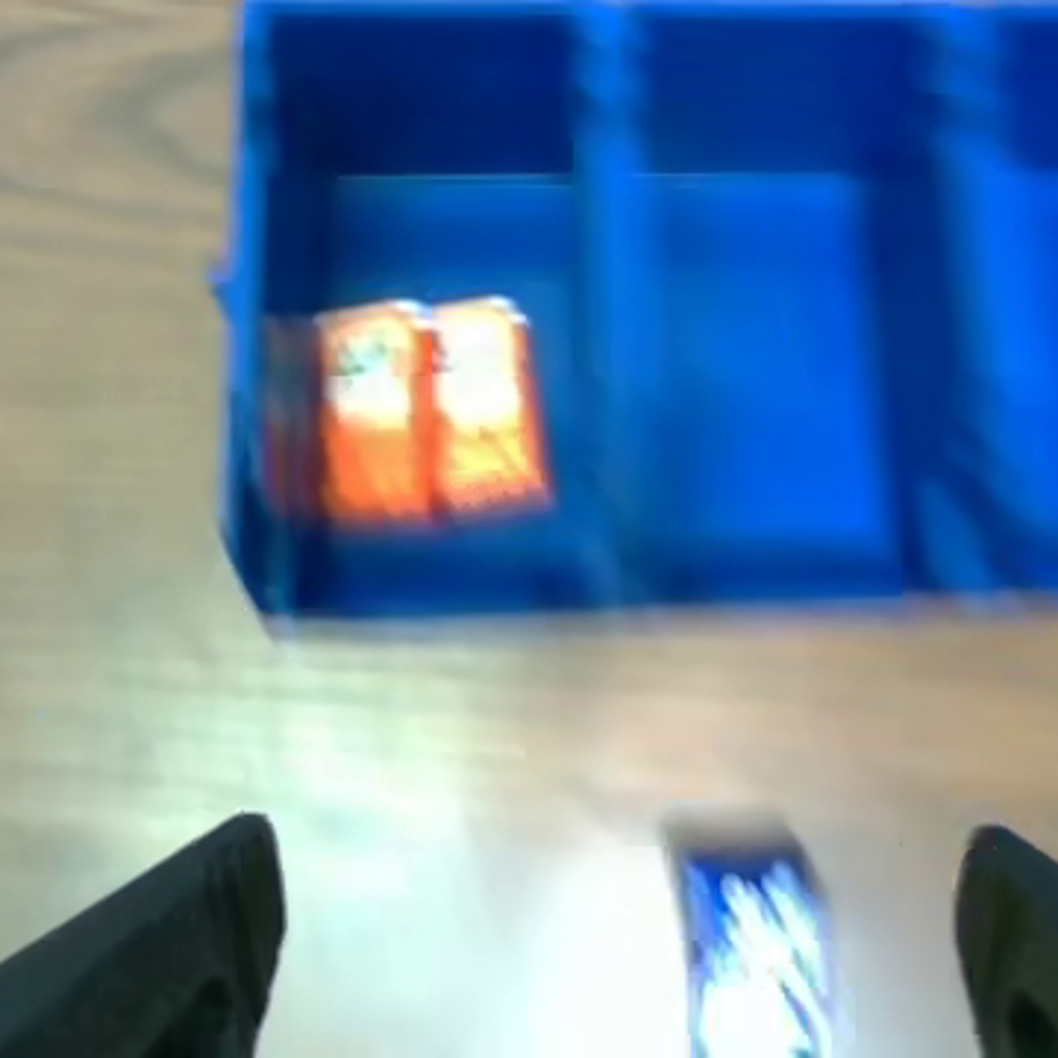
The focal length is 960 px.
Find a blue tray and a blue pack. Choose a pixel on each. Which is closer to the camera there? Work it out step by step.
Blue tray: at (797, 351), depth ≈ 33.0 cm
Blue pack: at (745, 938), depth ≈ 26.9 cm
Compare the depths: 26.9 < 33.0
Answer: blue pack
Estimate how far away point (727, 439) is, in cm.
32.2
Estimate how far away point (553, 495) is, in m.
0.309
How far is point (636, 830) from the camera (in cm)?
29.7
